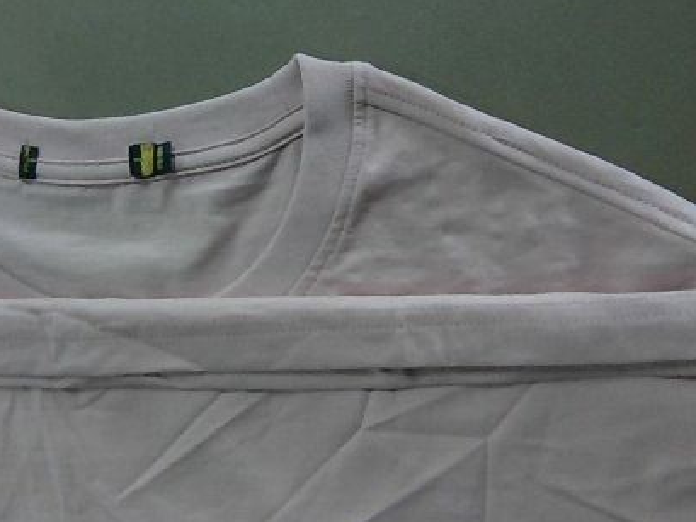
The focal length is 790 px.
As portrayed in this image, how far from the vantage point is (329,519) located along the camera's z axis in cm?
27.5

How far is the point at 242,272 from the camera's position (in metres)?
0.277

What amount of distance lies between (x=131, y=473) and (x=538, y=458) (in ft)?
0.472

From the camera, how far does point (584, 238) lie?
0.833ft

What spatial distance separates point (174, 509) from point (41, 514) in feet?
0.178

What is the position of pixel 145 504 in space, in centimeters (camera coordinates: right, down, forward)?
(-7.4, 8.9, 28.7)

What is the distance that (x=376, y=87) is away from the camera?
0.862 ft

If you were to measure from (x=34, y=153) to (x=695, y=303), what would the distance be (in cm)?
23.3

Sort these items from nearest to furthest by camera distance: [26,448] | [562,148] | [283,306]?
[562,148] → [283,306] → [26,448]

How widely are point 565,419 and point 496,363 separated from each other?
0.093ft

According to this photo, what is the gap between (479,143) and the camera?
0.845 feet

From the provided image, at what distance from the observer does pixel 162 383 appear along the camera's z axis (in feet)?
0.932

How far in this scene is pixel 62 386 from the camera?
291 mm

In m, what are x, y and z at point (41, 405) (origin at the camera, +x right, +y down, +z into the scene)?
(-0.116, 0.055, 0.293)

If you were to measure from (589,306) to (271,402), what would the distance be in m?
0.111

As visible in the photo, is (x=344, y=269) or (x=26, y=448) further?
(x=26, y=448)

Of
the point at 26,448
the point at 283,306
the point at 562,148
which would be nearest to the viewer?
the point at 562,148

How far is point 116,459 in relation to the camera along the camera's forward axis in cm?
28.8

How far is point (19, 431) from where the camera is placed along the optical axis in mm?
295

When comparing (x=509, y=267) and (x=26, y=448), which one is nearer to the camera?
(x=509, y=267)

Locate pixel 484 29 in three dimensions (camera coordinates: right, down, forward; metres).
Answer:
(0.044, -0.075, 0.256)

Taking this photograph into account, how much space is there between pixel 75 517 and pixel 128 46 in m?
0.177
